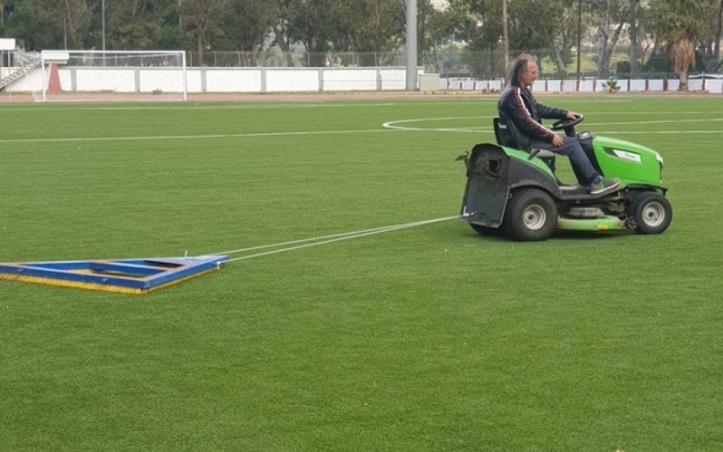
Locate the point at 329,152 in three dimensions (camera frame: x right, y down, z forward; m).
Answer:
(-0.56, -1.30, 20.58)

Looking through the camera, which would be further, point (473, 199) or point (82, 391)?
point (473, 199)

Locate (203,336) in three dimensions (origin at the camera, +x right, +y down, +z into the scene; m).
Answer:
(-0.93, 0.65, 6.89)

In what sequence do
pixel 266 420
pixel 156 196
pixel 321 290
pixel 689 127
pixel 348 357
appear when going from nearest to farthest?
pixel 266 420, pixel 348 357, pixel 321 290, pixel 156 196, pixel 689 127

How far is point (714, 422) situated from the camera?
530cm

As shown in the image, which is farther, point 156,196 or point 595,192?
point 156,196

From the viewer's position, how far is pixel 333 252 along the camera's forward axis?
32.3 ft

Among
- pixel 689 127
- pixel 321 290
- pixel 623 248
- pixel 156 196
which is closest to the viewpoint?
pixel 321 290

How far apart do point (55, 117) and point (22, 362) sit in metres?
29.2

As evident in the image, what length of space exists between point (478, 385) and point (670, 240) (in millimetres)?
4997

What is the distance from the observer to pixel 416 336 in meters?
6.87

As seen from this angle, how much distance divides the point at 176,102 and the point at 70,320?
43.0 meters

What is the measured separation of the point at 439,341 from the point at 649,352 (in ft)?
3.88

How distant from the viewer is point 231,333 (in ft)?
22.8

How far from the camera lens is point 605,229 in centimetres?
1048

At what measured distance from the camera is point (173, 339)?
683cm

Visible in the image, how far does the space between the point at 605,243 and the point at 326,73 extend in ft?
223

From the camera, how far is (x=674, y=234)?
35.1 feet

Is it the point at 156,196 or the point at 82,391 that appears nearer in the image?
the point at 82,391

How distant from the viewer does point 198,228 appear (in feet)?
37.2

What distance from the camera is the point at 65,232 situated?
1109 centimetres

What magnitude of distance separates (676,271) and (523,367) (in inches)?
122

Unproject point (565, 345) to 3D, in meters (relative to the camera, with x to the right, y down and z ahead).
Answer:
(1.16, 0.68, 6.63)
